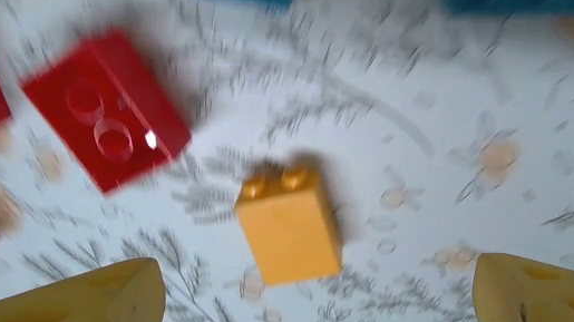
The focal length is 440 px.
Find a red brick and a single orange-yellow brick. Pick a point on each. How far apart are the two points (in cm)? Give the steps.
Red brick: pixel (104, 110), depth ≈ 14.3 cm
Single orange-yellow brick: pixel (288, 224), depth ≈ 16.0 cm
Offset across the image ≈ 7.3 cm
Depth offset = 16.0 - 14.3 = 1.7 cm
Total distance = sqrt(offset across the image^2 + depth offset^2) = sqrt(7.3^2 + 1.7^2) = 7.5 cm
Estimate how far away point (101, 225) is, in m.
0.186
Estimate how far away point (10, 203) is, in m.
0.186
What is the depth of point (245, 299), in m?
0.194
